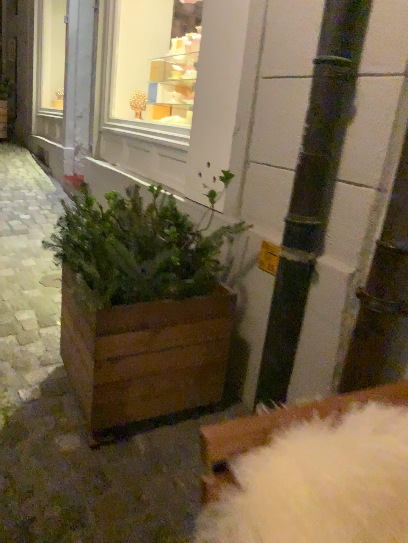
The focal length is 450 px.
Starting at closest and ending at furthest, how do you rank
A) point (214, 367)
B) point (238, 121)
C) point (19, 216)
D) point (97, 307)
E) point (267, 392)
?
point (97, 307) → point (267, 392) → point (214, 367) → point (238, 121) → point (19, 216)

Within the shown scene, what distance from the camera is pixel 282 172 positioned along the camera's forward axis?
1680 millimetres

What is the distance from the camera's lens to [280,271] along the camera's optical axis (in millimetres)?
1509

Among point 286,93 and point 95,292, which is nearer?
point 95,292

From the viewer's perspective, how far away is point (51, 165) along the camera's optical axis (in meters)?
4.93

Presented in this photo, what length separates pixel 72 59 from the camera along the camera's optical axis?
428 cm

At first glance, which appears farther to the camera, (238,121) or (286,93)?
(238,121)

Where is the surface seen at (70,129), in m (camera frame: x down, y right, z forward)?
(-1.35, -1.32, 4.49)

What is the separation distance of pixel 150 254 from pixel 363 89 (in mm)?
863

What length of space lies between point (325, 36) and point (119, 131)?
217cm

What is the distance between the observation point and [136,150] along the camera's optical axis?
3.05m

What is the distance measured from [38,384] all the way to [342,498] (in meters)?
1.54

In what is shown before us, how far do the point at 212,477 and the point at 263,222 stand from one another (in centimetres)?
128

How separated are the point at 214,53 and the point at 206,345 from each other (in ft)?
4.30

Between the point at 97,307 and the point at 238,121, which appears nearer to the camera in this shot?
the point at 97,307

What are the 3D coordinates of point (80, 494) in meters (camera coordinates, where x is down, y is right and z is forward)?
(0.72, -0.38, 1.42)

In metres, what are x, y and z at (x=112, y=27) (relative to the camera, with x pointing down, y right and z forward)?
(-1.78, -0.68, 3.38)

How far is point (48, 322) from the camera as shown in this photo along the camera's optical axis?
223cm

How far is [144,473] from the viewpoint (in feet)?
4.98

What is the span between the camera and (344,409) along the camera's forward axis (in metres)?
0.66

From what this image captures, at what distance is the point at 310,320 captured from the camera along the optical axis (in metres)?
1.53

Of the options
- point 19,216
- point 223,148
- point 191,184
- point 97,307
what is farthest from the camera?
point 19,216

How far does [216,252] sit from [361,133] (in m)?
0.70
